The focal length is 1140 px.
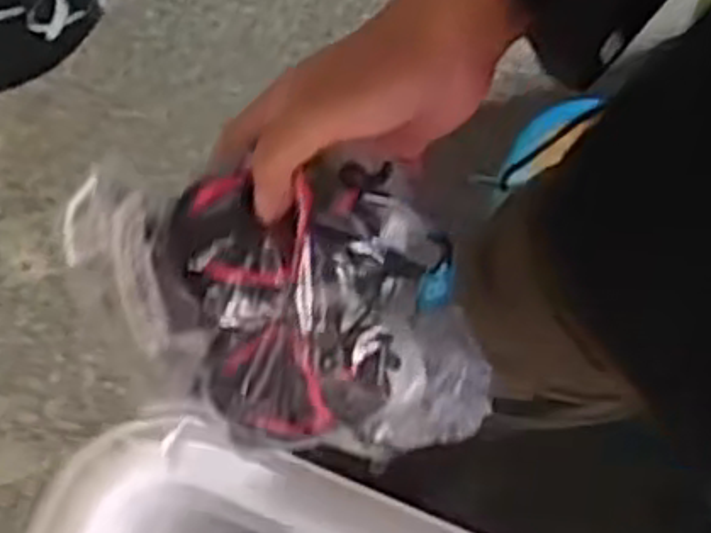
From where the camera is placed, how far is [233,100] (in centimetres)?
162.9

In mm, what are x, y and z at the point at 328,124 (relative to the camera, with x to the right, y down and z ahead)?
(-12, -61, 495)

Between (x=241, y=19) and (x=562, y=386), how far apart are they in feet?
3.47

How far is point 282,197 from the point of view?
508mm

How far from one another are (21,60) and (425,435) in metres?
1.27

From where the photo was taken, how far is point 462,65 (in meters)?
0.51

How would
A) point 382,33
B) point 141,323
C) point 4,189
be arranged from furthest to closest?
point 4,189, point 141,323, point 382,33

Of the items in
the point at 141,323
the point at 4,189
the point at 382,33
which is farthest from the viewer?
the point at 4,189

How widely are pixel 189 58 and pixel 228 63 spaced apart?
64 mm

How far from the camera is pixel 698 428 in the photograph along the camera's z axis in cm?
92.5

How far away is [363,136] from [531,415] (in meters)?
0.39

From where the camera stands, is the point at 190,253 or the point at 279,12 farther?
the point at 279,12

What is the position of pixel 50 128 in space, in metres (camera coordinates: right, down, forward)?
(-0.442, -0.200, 1.636)

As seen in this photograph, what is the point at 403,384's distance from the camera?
54.7cm

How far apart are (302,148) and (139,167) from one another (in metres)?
1.18

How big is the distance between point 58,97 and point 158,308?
46.78 inches

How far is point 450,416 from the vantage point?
54.2cm

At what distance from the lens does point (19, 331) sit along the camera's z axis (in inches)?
60.85

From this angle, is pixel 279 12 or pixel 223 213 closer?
pixel 223 213

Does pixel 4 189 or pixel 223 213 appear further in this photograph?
pixel 4 189

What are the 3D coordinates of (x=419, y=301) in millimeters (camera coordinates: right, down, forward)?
(31, 17, 548)

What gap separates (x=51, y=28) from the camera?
1646mm

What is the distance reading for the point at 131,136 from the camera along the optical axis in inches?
64.44
